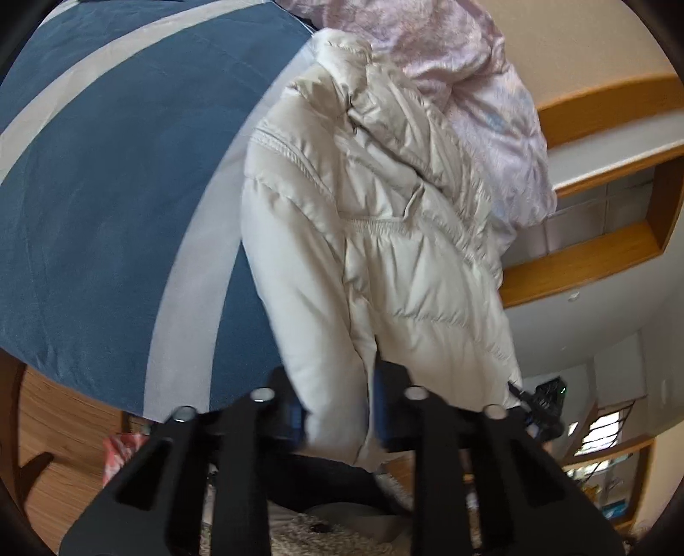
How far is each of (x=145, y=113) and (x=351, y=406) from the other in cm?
16.3

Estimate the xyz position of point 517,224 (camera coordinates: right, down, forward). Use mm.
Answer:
(560, -169, 693)

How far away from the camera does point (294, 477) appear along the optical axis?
31.0cm

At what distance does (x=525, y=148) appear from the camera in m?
0.493

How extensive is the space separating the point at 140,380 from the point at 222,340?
0.128ft

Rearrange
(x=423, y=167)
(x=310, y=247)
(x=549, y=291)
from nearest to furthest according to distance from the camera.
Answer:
(x=310, y=247) < (x=423, y=167) < (x=549, y=291)

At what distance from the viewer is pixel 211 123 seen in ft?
0.383

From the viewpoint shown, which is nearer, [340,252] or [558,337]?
[340,252]

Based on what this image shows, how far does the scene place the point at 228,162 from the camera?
0.396ft

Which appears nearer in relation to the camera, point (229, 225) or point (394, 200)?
point (229, 225)

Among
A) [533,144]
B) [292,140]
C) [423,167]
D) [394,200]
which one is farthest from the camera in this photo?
[533,144]

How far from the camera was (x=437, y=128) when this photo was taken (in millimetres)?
267

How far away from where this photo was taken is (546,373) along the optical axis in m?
3.314

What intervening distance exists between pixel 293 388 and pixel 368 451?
4.3 centimetres

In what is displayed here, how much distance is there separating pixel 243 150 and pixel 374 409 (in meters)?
0.143

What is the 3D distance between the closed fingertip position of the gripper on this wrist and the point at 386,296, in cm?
3.7

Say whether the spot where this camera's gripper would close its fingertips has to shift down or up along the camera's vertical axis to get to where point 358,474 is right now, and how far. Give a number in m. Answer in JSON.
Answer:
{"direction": "down", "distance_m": 0.276}

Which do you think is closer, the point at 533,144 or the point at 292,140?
the point at 292,140

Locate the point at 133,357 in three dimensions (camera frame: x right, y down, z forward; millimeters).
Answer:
(-72, 28, 68)

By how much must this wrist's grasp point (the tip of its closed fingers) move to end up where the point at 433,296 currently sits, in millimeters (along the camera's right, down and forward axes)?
(60, -22, 33)

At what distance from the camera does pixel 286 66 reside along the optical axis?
193 mm

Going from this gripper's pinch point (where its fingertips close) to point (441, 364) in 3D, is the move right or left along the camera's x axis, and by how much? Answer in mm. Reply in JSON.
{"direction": "right", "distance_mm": 64}

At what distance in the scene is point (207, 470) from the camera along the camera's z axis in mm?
56

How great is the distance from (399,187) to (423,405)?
6.55 inches

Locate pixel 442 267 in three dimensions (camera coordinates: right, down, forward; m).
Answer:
(0.073, -0.008, 0.181)

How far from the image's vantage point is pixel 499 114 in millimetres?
442

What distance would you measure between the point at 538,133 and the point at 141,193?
778mm
